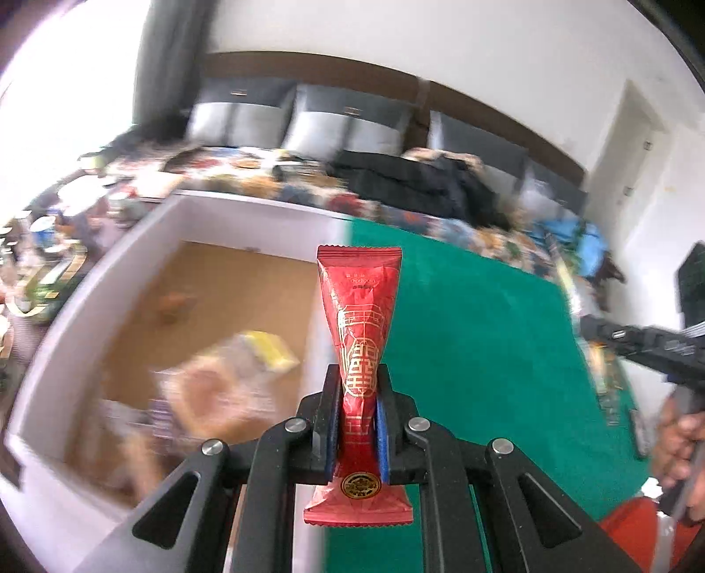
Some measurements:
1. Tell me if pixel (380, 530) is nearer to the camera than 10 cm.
no
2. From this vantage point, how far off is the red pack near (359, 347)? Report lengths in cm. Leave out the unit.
11.6
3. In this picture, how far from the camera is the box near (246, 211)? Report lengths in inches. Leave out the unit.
16.1
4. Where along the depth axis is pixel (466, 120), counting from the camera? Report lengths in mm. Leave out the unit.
1152
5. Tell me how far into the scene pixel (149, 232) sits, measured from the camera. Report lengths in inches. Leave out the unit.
12.5
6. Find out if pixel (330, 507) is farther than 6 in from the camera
no
